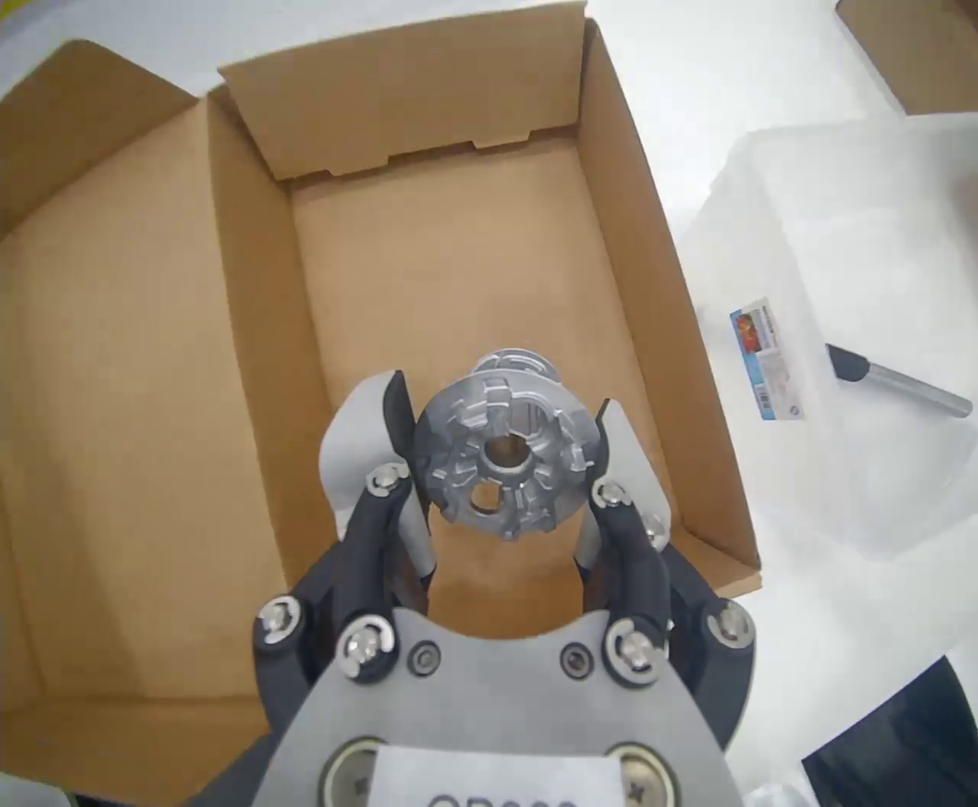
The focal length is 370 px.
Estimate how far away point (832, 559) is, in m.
0.238
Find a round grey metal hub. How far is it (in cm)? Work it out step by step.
Location: (504, 444)
Edges: (453, 384), (561, 521)
Size in the image = √((561 - 453)² + (521 - 384)²) = 174 px
Actual size ≈ 5.7 cm
Depth = focal length × actual size / size in the image = 370 × 5.7 / 174 = 12.1 cm
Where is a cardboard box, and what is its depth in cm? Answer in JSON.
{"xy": [425, 197], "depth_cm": 25.1}
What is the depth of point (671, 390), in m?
0.214
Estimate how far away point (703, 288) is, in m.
0.225
